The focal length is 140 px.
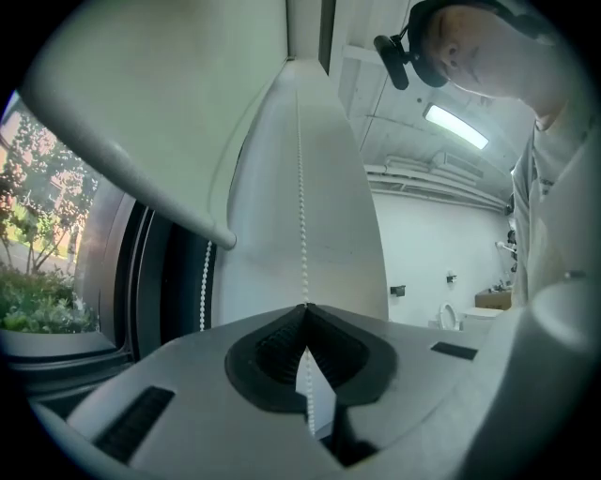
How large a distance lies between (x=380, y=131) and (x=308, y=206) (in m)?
1.913

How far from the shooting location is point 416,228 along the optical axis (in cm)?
180.9

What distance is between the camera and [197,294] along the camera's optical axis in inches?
5.27

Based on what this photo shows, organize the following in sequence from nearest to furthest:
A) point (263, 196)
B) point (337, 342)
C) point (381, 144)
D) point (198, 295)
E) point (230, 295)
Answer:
point (337, 342) → point (198, 295) → point (230, 295) → point (263, 196) → point (381, 144)

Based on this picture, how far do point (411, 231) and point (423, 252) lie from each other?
36.0 centimetres

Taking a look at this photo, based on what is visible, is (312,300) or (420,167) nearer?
(312,300)

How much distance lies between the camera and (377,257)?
17.4 centimetres

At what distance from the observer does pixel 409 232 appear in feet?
5.861

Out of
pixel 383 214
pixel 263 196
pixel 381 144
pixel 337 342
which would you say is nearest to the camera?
pixel 337 342

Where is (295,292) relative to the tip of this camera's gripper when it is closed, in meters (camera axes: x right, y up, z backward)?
(-0.016, -0.013, -0.054)

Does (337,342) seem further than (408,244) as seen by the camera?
No

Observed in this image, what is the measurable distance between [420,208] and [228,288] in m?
2.747

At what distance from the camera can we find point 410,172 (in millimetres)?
1511

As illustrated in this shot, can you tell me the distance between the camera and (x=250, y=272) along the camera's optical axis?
173 millimetres

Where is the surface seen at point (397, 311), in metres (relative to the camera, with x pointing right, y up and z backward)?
(1.187, -0.919, -1.448)

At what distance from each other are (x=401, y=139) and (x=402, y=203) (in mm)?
969

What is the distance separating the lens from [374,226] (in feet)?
0.615

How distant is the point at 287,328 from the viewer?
7.9cm

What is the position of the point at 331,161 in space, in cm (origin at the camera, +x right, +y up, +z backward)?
(5.2, 13.2, -22.4)

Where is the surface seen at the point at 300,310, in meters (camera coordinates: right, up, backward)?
(-0.001, -0.054, -0.098)

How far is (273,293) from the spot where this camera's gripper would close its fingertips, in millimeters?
71

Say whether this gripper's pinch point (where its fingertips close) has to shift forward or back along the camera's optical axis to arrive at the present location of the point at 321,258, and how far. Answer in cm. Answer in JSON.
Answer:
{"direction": "forward", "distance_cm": 6.6}

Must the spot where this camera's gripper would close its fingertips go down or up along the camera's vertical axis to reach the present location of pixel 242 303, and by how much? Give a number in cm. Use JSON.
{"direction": "down", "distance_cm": 2.9}

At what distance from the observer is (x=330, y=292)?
16.3cm

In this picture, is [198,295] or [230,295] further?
[230,295]

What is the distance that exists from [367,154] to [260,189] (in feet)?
6.728

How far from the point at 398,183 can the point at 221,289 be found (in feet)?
7.446
